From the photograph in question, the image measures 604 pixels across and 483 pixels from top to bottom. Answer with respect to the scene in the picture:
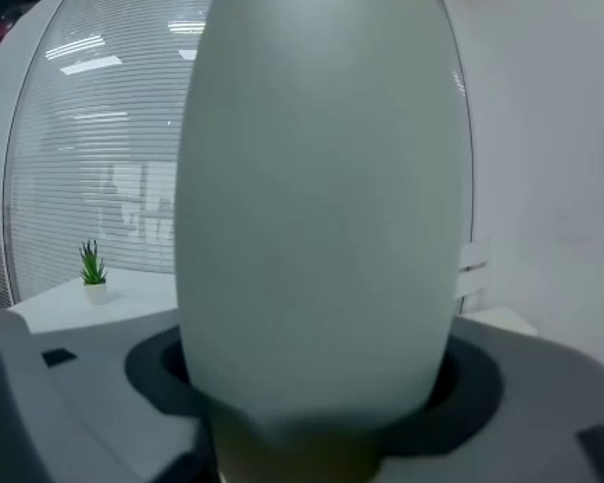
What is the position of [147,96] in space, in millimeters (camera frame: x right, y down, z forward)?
(-582, -501, 549)

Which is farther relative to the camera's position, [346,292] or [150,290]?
[150,290]

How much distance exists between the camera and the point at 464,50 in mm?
739

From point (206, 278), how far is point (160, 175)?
76.5 cm

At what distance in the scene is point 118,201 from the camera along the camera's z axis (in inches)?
24.19

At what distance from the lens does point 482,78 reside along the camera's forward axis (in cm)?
77.8

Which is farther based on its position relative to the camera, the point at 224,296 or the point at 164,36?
the point at 164,36

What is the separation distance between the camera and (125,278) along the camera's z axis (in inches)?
25.97

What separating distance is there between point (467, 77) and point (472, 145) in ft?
1.44

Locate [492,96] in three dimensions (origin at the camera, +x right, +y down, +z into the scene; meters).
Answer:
(1.183, -0.816, 0.801)

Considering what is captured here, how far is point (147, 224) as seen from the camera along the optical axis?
651 mm

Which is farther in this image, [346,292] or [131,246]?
[131,246]

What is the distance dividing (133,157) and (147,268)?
40.4 centimetres

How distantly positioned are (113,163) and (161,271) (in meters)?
0.44

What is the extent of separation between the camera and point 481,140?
0.85 m

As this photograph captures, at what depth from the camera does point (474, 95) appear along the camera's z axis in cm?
79.9

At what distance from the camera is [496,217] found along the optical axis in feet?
3.05

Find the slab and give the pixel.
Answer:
[320, 163]
